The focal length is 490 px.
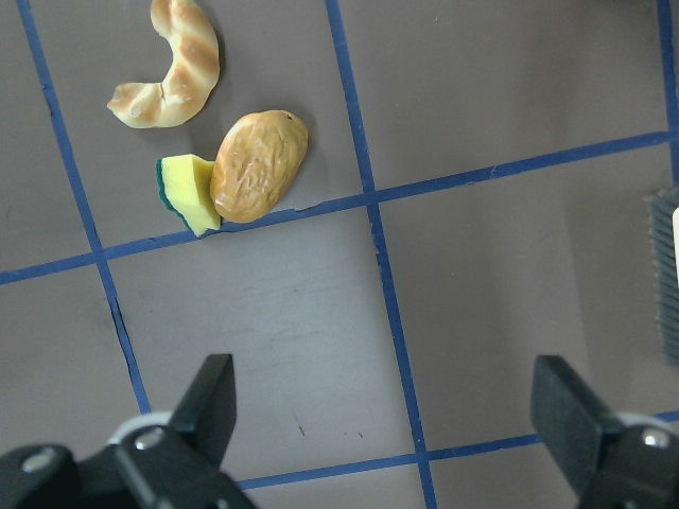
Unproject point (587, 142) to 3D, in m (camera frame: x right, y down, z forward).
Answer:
(0.193, -0.088, 0.389)

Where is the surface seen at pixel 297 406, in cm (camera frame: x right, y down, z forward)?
(-4.0, 13.3, 42.7)

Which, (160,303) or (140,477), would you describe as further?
(160,303)

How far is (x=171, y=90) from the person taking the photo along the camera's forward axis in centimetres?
36.1

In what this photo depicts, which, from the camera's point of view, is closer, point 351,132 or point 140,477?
point 140,477

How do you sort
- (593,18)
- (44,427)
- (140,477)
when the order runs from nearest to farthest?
1. (140,477)
2. (593,18)
3. (44,427)

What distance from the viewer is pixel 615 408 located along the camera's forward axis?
410 mm

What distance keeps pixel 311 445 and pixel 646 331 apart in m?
0.298

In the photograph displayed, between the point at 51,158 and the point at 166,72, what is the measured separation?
0.124m

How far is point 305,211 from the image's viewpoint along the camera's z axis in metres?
0.406

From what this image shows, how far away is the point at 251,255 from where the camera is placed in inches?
16.32

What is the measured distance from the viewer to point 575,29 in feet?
1.250

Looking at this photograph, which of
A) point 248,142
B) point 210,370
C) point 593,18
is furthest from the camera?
point 593,18

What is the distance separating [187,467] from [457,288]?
342mm

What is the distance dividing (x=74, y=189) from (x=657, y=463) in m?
0.443

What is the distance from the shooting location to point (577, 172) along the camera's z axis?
0.393 meters

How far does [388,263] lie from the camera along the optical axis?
0.409 metres

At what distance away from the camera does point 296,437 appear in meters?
0.429

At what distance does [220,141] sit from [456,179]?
194mm

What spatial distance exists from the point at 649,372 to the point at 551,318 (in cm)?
9.4

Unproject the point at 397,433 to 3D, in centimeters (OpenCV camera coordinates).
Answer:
(4.6, 15.6, 42.4)

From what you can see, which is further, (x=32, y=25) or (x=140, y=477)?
(x=32, y=25)

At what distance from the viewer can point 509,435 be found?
16.45 inches
